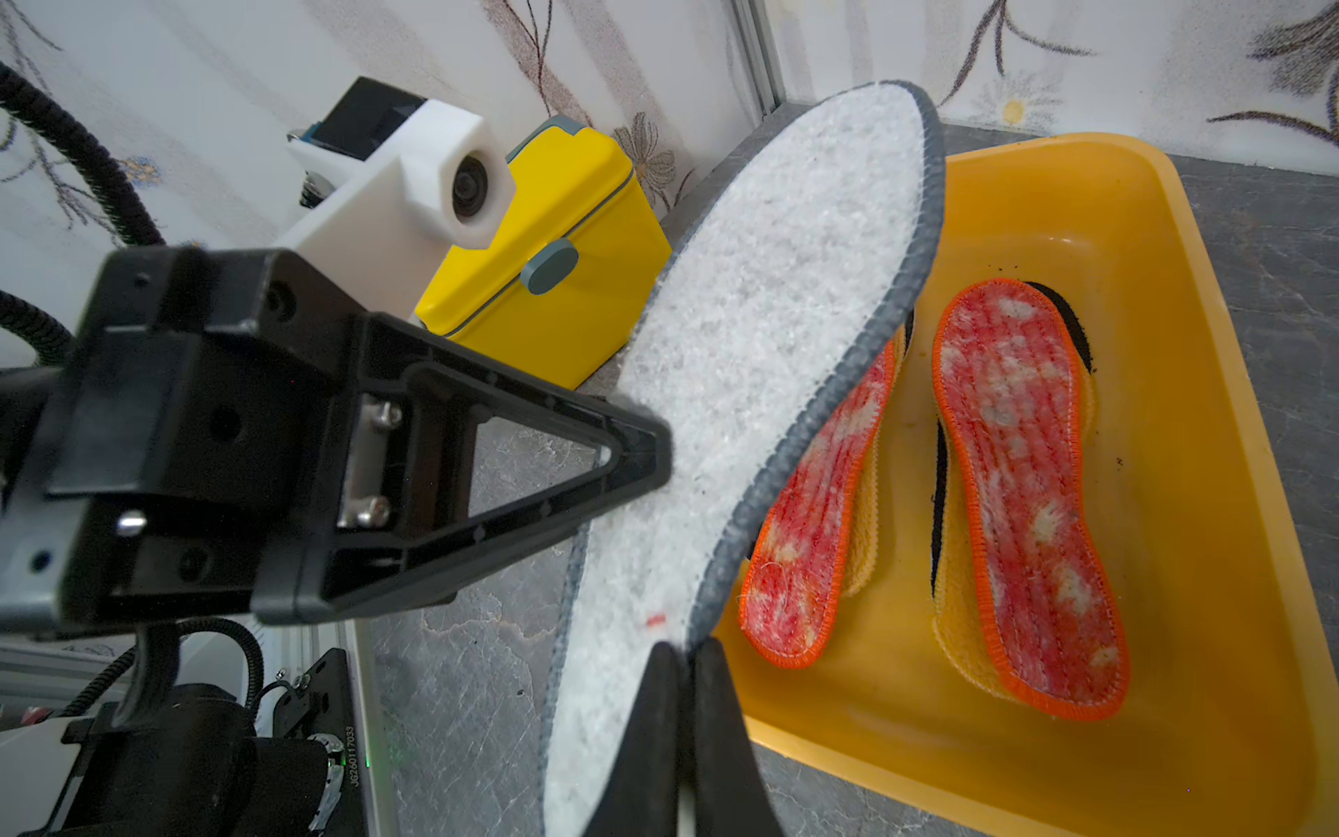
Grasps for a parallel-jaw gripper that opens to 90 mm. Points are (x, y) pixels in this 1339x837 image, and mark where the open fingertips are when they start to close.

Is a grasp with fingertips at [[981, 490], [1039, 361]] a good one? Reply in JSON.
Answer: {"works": false, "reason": "too_narrow"}

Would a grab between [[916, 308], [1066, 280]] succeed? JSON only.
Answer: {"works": false, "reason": "slips"}

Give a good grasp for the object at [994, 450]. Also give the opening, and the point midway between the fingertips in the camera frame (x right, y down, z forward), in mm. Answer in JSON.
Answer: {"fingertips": [[920, 456], [1103, 463]], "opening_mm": 85, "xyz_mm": [184, 29, 267]}

